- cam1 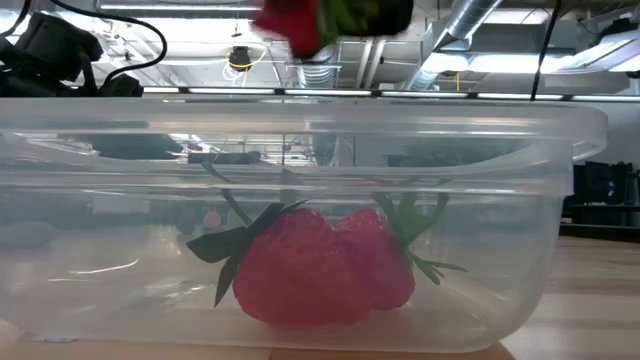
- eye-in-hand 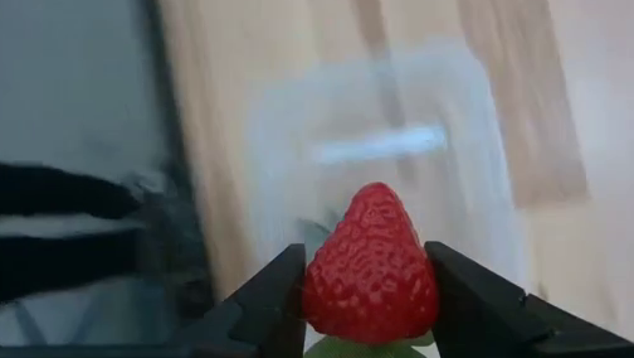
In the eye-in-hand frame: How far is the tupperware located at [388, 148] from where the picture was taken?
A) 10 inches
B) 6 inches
A

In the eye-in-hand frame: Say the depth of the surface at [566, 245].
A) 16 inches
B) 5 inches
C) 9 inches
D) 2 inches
C

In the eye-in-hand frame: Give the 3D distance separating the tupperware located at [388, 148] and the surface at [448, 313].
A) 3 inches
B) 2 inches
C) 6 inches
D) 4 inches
C

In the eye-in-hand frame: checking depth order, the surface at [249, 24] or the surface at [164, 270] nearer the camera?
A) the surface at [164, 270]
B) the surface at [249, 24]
A

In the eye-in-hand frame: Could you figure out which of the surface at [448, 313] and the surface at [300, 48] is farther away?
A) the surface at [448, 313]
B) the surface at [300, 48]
B

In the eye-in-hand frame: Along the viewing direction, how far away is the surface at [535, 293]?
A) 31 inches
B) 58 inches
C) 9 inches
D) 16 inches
C

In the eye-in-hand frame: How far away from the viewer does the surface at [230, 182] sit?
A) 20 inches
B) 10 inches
B

